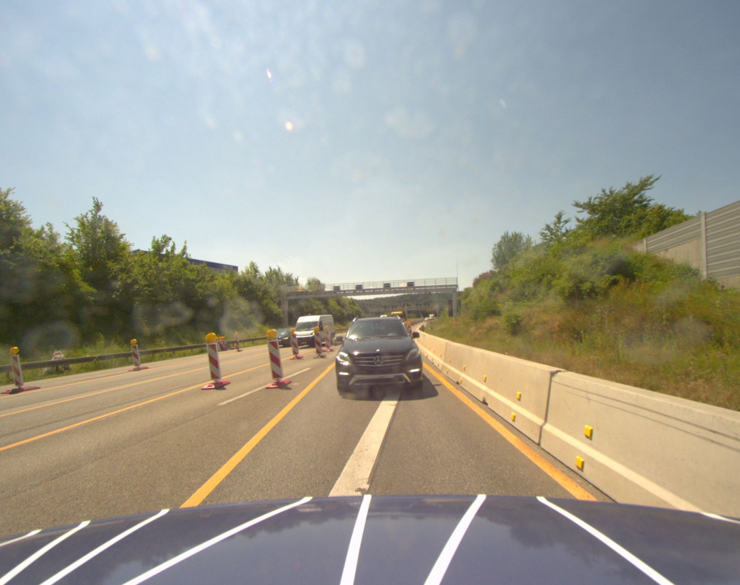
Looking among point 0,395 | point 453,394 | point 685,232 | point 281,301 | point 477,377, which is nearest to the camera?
point 477,377

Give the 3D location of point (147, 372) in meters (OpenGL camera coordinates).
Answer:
(-10.66, -3.89, -15.74)

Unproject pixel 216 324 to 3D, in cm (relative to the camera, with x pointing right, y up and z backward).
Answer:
(-1808, -394, -3925)

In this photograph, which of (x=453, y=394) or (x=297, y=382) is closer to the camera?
(x=453, y=394)

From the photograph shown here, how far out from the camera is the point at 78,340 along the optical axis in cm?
2206

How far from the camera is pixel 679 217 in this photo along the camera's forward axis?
25518 millimetres

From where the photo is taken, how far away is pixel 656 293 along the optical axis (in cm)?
1323

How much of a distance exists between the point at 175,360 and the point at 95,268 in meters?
13.0

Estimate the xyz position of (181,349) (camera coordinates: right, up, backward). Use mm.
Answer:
(-14138, -4348, -24871)

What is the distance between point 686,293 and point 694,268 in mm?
3736

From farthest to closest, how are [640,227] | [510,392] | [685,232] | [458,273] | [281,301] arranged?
[281,301] → [458,273] → [640,227] → [685,232] → [510,392]

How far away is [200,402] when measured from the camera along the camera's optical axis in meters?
8.11

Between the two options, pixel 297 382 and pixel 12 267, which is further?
pixel 12 267

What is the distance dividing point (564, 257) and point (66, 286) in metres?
33.6

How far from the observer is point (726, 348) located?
822 centimetres

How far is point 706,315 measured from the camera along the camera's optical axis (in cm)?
1093

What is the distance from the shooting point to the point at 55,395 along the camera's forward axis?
10.6 m

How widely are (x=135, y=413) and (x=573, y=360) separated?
12431mm

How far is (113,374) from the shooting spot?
53.0 feet

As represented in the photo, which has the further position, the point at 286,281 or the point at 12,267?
the point at 286,281

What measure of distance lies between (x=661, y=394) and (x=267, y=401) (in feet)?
27.3

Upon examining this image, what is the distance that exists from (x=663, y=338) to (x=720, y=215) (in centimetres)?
924

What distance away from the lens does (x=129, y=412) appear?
7372 millimetres
